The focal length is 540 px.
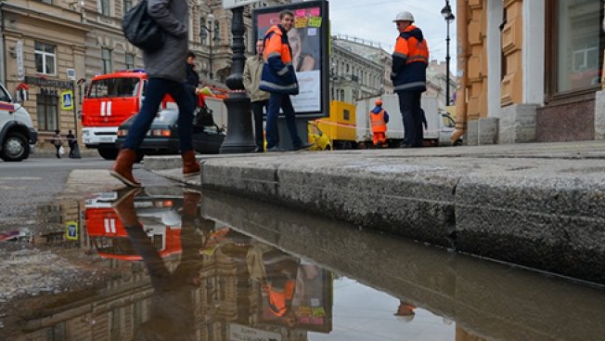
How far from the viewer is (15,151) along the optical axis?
1422cm

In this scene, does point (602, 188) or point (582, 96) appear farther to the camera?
point (582, 96)

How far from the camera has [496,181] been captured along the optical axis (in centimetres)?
186

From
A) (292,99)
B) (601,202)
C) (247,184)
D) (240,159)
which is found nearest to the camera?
(601,202)

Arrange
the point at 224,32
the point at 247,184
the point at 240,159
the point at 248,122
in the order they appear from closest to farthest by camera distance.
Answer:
the point at 247,184
the point at 240,159
the point at 248,122
the point at 224,32

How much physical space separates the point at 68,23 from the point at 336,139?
1460cm

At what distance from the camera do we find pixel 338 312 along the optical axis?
1457 mm

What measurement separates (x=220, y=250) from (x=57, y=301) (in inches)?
32.4

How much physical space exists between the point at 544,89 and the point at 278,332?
850 cm

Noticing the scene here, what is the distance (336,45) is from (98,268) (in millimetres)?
65919

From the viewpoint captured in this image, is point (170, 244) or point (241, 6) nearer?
point (170, 244)

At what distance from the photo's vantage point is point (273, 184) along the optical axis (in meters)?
3.61

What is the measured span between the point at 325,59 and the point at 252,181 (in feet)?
21.0

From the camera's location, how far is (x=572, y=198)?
1587 millimetres

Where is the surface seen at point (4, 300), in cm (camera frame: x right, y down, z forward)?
(-79, 34, 139)

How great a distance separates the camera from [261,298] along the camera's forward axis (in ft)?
4.96

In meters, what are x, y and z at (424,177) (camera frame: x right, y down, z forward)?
(0.49, 0.03, 2.20)

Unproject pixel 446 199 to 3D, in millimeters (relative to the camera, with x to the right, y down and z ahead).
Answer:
(544, 109, 2090)

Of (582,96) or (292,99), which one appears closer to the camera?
(582,96)

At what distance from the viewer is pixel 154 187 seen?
5.20 m

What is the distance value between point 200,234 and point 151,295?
41.0 inches

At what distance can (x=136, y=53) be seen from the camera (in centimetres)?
3168

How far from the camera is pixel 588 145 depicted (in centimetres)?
484
